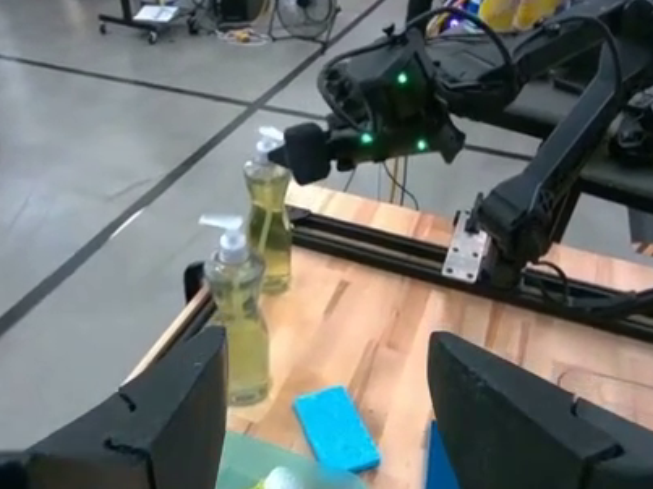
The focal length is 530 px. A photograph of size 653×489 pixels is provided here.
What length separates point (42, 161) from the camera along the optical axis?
104.08 inches

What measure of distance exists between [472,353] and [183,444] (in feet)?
0.170

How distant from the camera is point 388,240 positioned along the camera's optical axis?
87.3cm

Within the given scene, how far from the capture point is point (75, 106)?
10.391ft

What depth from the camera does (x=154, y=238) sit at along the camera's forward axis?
2207 millimetres

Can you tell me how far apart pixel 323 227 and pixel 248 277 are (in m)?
0.380

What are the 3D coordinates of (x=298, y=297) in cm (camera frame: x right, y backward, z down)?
(-4.2, -77.3, 7.8)

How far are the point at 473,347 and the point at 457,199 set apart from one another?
2470mm

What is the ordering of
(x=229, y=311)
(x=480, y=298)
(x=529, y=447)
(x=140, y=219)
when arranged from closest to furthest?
(x=529, y=447), (x=229, y=311), (x=480, y=298), (x=140, y=219)

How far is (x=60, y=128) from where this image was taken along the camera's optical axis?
2.936 m

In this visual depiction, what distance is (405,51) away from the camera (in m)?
0.510

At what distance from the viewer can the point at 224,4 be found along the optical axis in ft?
14.139

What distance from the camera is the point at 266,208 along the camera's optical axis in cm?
70.2

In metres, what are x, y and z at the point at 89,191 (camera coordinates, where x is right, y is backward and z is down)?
(-1.143, -2.455, -0.254)

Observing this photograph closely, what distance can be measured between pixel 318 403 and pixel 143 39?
13.786 ft

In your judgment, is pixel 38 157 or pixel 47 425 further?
pixel 38 157

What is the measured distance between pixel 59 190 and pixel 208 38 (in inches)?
88.91

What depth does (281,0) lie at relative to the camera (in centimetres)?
412.8

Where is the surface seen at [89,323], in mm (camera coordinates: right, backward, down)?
(-848, -1809, 282)

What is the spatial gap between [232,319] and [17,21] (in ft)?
16.453

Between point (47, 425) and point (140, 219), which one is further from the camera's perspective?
point (140, 219)

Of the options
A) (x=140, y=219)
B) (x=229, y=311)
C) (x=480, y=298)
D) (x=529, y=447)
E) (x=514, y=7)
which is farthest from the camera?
(x=140, y=219)
